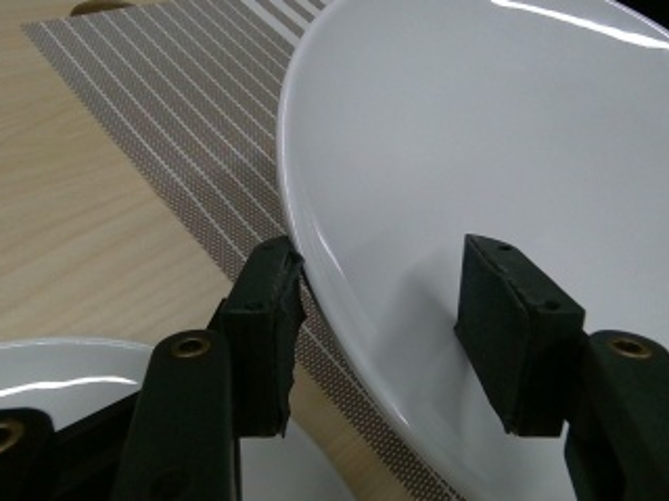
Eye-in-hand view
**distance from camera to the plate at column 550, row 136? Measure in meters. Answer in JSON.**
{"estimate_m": 0.154}

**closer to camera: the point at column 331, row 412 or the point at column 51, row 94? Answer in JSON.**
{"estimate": "point at column 331, row 412"}

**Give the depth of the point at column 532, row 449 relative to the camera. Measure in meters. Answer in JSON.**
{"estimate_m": 0.083}

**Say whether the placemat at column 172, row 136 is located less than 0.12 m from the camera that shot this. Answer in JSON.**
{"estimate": false}

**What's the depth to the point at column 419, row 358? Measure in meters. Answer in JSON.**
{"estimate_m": 0.091}

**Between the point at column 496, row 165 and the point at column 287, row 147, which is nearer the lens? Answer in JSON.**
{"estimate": "point at column 287, row 147"}

